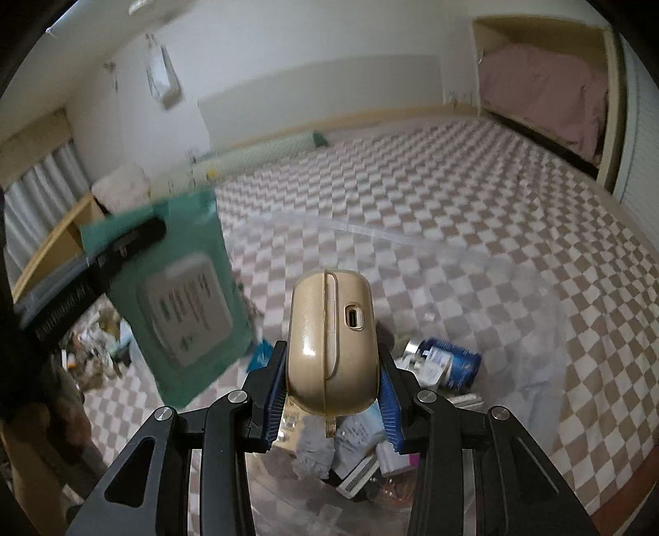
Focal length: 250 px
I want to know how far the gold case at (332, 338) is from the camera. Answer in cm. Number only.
10.3

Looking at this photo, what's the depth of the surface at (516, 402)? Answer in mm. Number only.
249

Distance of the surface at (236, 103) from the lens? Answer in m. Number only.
0.887

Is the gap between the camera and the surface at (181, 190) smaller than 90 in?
yes

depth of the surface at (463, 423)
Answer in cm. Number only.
6.7

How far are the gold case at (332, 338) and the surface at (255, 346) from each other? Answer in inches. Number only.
14.2

